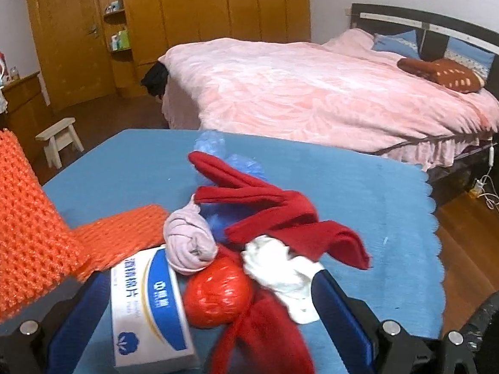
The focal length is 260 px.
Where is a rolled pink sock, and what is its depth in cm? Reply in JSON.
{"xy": [189, 239], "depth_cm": 19.2}
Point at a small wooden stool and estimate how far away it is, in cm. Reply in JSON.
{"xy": [60, 141], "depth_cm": 159.3}
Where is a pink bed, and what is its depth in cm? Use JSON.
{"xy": [317, 94], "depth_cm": 58.4}
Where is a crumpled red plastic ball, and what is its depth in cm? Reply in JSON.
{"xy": [218, 295], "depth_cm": 17.6}
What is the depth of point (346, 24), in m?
2.123
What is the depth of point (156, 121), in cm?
203.6
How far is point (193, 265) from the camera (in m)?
0.191
